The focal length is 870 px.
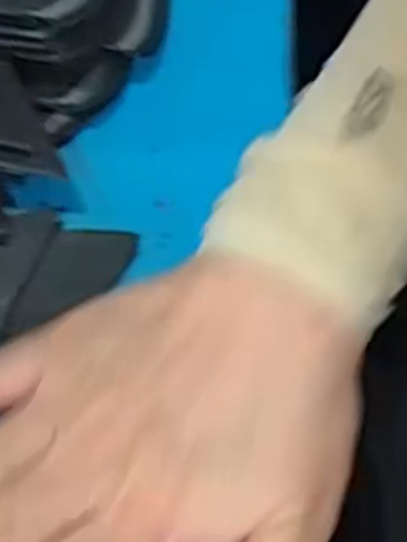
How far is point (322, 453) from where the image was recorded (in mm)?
236

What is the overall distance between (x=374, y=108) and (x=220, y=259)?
6.3 centimetres

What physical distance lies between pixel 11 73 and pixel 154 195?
2.75 inches

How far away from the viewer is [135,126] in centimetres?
34.3

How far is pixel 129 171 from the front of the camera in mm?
332

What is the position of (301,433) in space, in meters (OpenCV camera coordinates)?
(0.026, 0.044, 0.235)

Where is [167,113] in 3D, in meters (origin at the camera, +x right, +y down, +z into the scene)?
(-0.014, -0.063, 0.349)

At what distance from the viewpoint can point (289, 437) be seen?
0.234m

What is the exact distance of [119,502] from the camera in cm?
23.0

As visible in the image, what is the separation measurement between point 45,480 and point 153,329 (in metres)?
0.051

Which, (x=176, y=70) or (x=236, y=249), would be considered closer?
(x=236, y=249)

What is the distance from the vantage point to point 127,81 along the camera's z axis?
1.145 ft

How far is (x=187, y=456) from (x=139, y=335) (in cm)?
3.9

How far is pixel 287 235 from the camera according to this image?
0.238 meters

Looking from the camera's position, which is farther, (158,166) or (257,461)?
(158,166)

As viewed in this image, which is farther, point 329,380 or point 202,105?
point 202,105

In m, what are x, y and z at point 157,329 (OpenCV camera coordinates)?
(-0.013, 0.017, 0.249)

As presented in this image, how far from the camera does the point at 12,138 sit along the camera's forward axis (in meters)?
0.305

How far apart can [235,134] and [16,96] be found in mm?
86

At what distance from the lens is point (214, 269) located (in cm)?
24.8

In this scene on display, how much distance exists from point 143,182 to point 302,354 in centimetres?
12.1
